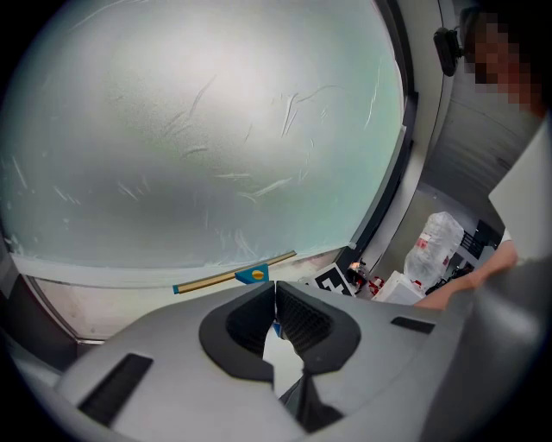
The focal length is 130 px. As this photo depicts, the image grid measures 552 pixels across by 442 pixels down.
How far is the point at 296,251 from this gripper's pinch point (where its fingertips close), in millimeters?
366

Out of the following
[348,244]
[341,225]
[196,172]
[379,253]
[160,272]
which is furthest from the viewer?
[379,253]

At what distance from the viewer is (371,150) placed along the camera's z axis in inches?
18.79

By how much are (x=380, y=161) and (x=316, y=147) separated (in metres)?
0.723

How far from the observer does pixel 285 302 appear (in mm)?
90

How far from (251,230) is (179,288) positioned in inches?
7.25

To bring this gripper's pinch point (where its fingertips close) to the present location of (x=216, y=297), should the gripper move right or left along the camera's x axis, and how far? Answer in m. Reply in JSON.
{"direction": "left", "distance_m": 0.046}

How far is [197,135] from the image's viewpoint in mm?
135

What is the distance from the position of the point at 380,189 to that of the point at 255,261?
1176mm

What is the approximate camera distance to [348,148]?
35.1 centimetres

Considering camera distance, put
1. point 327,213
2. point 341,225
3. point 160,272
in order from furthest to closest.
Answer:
point 341,225 > point 327,213 > point 160,272

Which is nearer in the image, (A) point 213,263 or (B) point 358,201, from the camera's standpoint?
(A) point 213,263

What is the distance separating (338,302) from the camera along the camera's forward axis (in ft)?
0.216

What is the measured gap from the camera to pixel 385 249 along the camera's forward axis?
4.915 ft

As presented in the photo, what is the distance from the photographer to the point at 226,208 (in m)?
0.215

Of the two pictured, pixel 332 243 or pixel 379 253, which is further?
pixel 379 253

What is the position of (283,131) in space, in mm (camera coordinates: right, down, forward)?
(17, -154, 204)

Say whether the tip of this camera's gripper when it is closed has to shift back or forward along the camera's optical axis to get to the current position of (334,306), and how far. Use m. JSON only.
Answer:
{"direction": "back", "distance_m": 0.048}

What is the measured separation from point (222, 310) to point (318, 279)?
0.433 ft

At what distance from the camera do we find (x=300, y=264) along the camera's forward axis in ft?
3.740

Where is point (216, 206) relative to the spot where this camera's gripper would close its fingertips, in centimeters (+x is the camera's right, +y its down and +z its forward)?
(-10.2, -7.4, 9.2)

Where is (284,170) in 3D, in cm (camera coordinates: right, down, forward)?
(2.1, -9.7, 24.9)

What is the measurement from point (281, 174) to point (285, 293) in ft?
0.712

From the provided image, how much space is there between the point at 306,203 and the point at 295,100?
0.799ft

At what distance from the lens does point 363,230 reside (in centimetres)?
99.3

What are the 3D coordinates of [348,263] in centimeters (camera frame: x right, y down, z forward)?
(69.5, 41.7, 108.7)

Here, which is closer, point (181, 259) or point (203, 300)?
point (203, 300)
